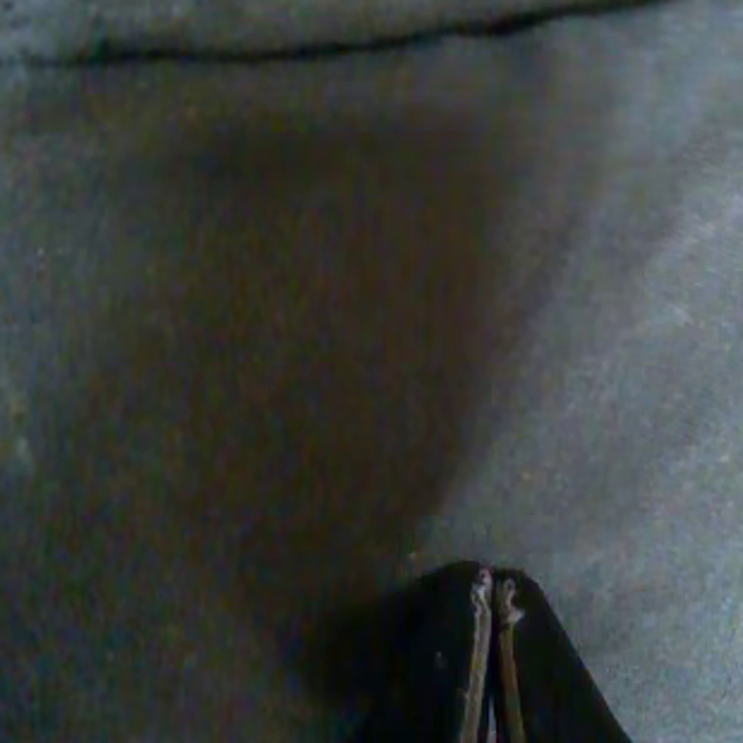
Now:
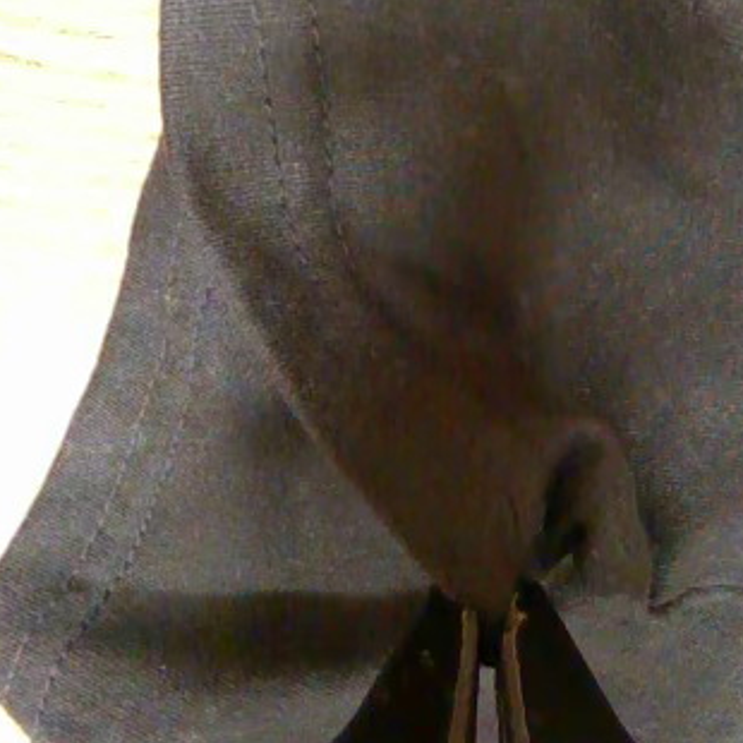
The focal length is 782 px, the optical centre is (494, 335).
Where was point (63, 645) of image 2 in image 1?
out of view
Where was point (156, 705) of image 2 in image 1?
out of view
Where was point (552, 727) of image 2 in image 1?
on the gripper
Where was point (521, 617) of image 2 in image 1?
on the gripper
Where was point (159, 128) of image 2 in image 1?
out of view
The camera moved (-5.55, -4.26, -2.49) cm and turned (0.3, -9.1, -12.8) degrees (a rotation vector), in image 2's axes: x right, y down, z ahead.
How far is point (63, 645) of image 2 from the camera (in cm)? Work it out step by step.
Same point in image 1: out of view, so can't triangulate
Depth by eye ~ 12.2 cm
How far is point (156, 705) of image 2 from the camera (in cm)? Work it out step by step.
Same point in image 1: out of view, so can't triangulate
Depth by eye ~ 12.2 cm
